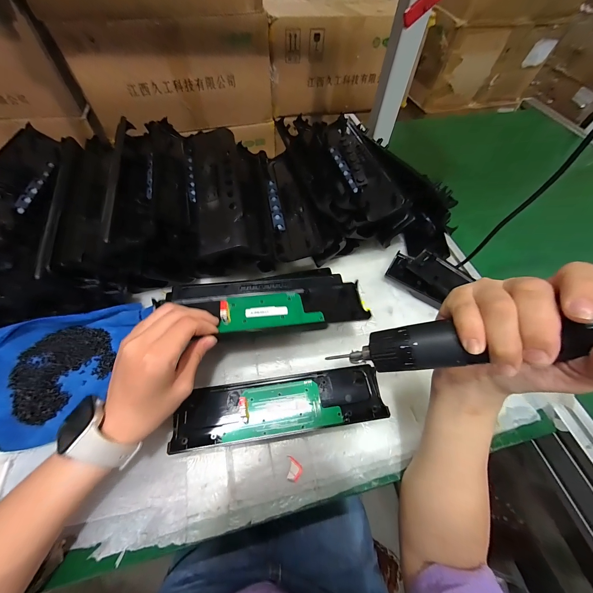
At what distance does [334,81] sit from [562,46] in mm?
1590

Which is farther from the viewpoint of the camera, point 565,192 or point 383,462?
point 565,192

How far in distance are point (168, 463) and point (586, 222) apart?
4.080 feet

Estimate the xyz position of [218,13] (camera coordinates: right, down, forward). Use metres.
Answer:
(-0.203, -0.740, 0.684)

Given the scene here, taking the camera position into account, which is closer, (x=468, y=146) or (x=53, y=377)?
(x=53, y=377)

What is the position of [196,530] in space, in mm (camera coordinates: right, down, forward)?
(-100, 233, 262)

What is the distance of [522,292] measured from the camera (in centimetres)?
15.9

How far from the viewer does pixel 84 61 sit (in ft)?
2.262

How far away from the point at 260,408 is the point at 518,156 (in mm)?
1179

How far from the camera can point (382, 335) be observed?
208 millimetres

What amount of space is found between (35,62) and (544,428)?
1491 mm

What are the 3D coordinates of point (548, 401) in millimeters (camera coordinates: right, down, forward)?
(328, 137, 342)

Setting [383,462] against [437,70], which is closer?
[383,462]

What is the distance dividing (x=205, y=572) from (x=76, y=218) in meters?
0.510

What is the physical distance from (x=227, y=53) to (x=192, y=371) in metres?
0.936

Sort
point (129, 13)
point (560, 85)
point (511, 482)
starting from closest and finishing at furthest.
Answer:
point (129, 13), point (511, 482), point (560, 85)

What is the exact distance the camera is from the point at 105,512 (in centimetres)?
26.2

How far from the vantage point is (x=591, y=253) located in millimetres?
792

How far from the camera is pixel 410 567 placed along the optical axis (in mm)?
268

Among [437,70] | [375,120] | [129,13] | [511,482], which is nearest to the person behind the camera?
[375,120]

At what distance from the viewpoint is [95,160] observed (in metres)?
0.391

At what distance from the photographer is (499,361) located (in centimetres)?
16.3

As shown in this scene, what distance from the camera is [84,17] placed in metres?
0.631
